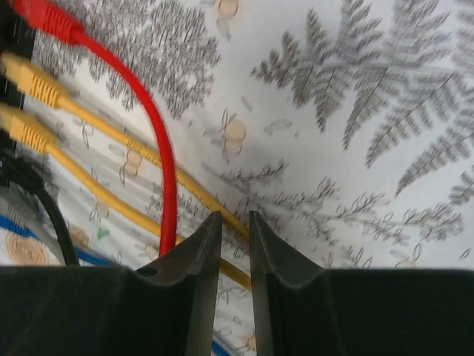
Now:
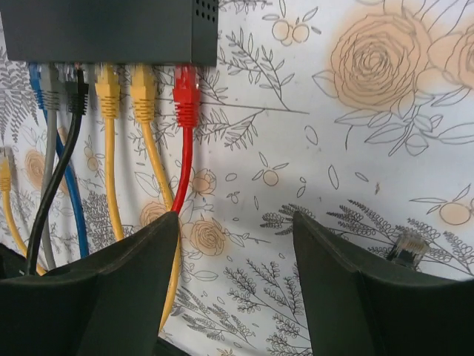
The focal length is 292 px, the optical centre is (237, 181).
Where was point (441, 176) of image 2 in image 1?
out of view
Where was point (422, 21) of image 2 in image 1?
out of view
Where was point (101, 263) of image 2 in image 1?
on the gripper
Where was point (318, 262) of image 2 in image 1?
on the gripper
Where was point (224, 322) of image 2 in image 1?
out of view
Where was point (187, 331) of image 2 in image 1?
out of view
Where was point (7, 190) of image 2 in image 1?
out of view
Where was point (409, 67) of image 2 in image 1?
out of view
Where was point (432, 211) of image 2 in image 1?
out of view
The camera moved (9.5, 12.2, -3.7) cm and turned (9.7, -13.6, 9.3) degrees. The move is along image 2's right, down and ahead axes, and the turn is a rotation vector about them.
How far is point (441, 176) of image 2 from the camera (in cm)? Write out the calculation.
Same point in image 1: out of view, so can't triangulate
Depth ≈ 12.9 cm
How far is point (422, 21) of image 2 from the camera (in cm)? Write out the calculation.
Same point in image 1: out of view, so can't triangulate
Depth ≈ 11.9 cm
